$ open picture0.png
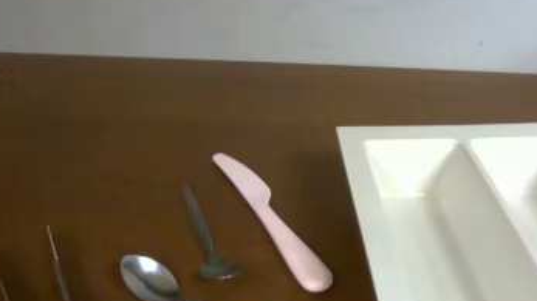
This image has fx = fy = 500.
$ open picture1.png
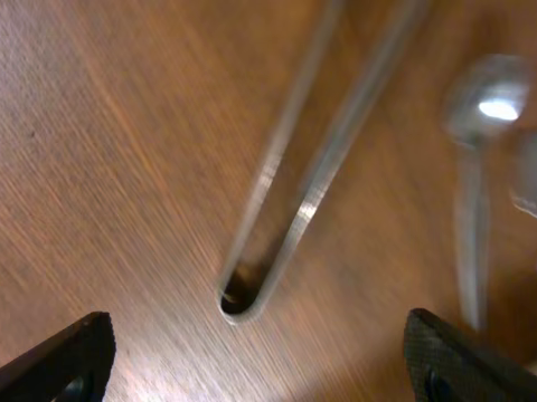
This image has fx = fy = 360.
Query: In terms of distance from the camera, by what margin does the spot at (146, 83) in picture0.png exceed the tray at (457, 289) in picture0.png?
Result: 262 millimeters
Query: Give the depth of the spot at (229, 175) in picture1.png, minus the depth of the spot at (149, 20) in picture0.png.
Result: -449 millimeters
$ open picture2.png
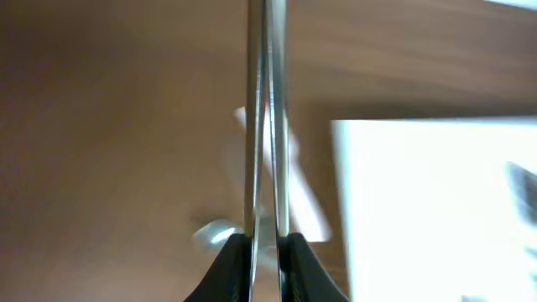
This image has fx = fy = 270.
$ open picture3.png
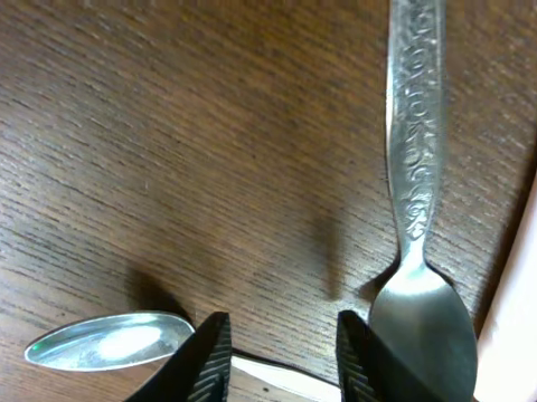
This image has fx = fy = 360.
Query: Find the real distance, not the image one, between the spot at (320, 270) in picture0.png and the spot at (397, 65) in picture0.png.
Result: 349 millimeters
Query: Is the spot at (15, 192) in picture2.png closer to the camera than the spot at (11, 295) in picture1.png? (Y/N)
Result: N
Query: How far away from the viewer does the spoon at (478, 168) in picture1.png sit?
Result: 182 millimeters
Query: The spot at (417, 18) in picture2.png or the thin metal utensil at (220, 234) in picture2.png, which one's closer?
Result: the thin metal utensil at (220, 234) in picture2.png
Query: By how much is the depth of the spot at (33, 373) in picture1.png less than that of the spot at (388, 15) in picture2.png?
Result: 311 millimeters
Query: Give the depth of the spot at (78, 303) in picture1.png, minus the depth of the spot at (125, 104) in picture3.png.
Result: 107 millimeters
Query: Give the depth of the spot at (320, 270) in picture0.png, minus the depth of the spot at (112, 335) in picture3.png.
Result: 233 millimeters
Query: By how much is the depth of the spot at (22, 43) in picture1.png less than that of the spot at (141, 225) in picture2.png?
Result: 140 millimeters
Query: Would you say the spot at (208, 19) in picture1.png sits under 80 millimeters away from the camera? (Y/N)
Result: N
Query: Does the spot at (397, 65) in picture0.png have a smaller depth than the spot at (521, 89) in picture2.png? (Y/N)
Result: N
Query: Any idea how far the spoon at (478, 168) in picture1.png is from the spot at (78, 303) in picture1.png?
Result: 216 millimeters
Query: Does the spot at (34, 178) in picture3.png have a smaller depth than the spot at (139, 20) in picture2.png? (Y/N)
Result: Y
